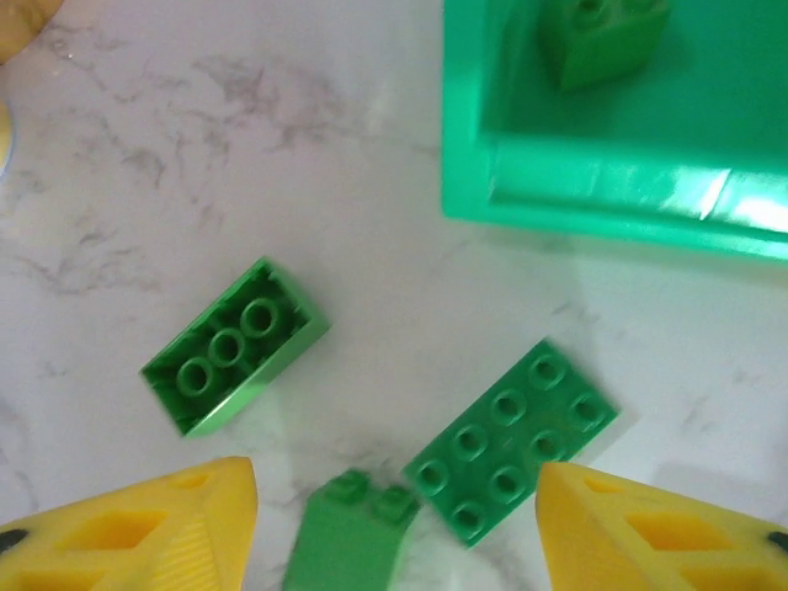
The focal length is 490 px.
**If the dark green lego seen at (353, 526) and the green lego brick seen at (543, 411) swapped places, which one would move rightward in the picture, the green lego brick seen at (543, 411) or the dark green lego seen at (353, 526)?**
The dark green lego.

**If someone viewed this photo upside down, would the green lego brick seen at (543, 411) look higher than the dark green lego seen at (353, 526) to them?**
No.

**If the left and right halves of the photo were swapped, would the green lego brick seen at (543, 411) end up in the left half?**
Yes.

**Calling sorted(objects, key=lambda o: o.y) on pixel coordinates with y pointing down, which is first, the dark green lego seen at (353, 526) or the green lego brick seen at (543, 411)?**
The green lego brick.

